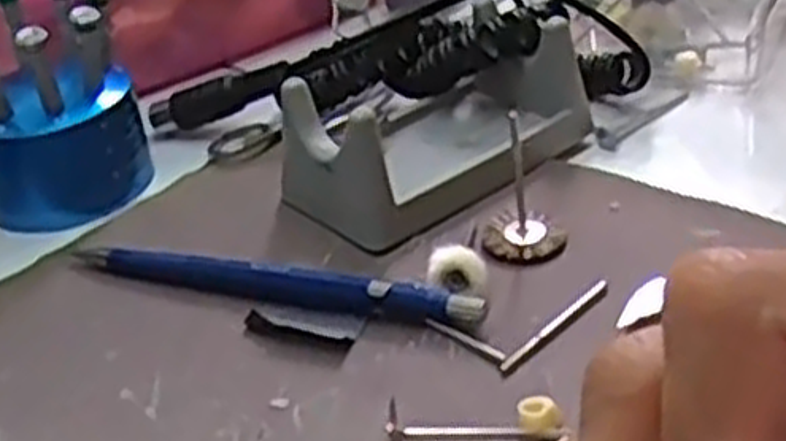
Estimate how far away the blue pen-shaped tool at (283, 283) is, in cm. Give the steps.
Edge pixels: (79, 257), (486, 311)
Real size across the line of sight ~ 11.8 cm
Apparent size = sqrt((486 - 79)**2 + (311 - 257)**2) = 411 px
Focal length ~ 1170 px
Depth = focal length * real size / apparent size = 1170 * 11.8 / 411 = 33.6 cm
